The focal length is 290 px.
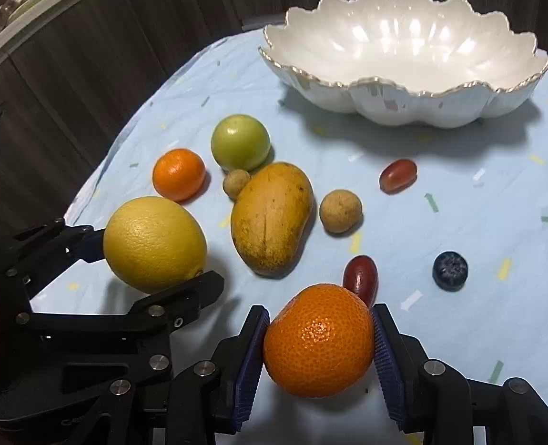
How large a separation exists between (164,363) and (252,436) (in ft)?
0.264

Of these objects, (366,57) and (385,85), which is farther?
(366,57)

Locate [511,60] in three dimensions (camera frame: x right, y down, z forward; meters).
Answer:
(0.233, -0.174, 0.192)

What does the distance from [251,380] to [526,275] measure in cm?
16.5

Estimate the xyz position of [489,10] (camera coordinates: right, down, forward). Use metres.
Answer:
(0.449, -0.490, 0.389)

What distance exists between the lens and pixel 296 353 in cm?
8.7

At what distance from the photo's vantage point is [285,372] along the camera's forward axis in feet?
0.287

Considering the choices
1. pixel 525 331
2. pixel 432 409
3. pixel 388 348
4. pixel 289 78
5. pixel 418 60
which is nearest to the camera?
pixel 432 409

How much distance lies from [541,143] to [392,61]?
189 mm

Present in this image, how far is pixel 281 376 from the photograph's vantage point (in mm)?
88

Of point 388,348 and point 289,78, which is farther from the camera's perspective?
point 289,78

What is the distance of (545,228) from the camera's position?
0.133 m

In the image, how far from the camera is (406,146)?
0.209 metres

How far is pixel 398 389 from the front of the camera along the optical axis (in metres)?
0.063

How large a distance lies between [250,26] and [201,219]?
2.387ft

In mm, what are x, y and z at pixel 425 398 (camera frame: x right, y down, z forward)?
(37, 46, 58)

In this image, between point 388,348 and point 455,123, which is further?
point 455,123

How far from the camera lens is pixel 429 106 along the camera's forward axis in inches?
6.32

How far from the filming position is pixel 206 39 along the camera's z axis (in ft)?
2.554

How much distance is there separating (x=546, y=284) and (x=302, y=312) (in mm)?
155

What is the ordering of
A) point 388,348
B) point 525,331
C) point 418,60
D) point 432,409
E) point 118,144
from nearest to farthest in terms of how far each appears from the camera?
point 432,409 < point 388,348 < point 525,331 < point 418,60 < point 118,144

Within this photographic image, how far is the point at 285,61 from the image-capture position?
0.257 meters

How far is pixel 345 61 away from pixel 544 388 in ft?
1.171
